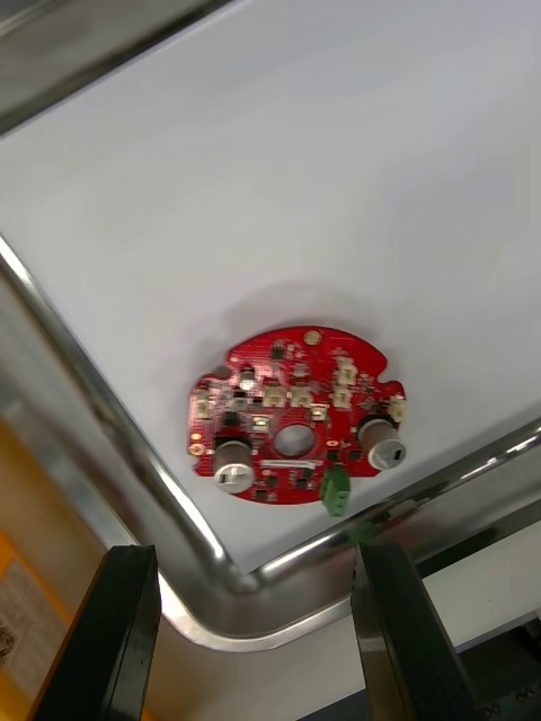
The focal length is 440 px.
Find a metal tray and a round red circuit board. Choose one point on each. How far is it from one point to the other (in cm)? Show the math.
Metal tray: at (124, 451), depth: about 18.3 cm
Round red circuit board: at (295, 419), depth: about 18.5 cm
Offset in the image plane: about 7.2 cm
Depth offset = 18.5 - 18.3 = 0.2 cm
Distance = sqrt(offset in the image plane^2 + depth offset^2) = sqrt(7.2^2 + 0.2^2) = 7.2 cm
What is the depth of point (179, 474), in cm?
19.9
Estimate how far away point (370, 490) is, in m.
0.213
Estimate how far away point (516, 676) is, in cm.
26.2
